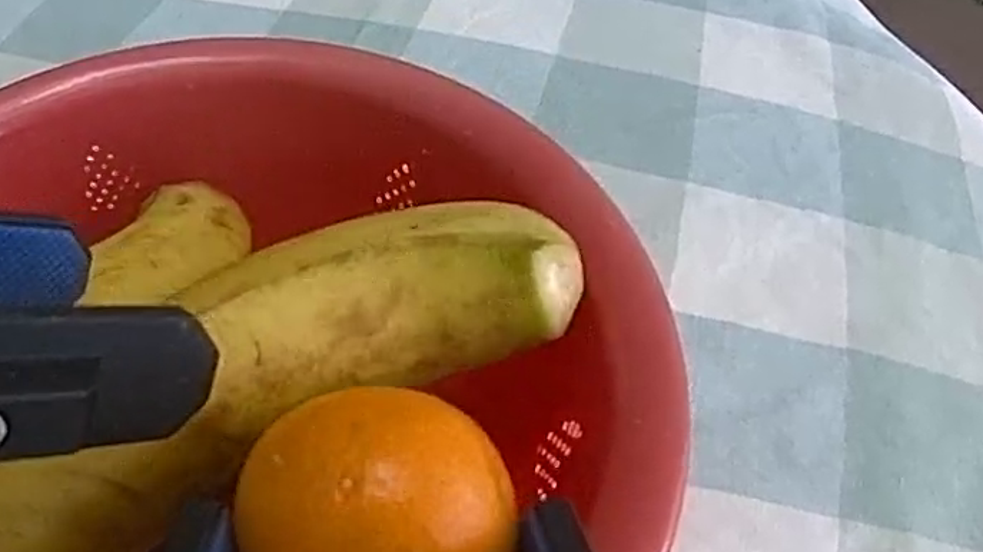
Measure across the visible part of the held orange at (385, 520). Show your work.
True size ~ 3.6 cm
Opposite edges: (232, 512), (515, 528)
Size in pixels = sqrt((515 - 232)**2 + (528 - 512)**2) = 283 px
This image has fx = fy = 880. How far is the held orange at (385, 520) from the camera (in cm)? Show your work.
Depth = focal length * true size / size in pixels = 880 * 3.6 / 283 = 11.2 cm
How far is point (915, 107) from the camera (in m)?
0.281
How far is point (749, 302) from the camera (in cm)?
22.5
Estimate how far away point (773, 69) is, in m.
0.294
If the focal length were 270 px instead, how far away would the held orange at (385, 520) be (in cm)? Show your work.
Depth = focal length * true size / size in pixels = 270 * 3.6 / 283 = 3.4 cm
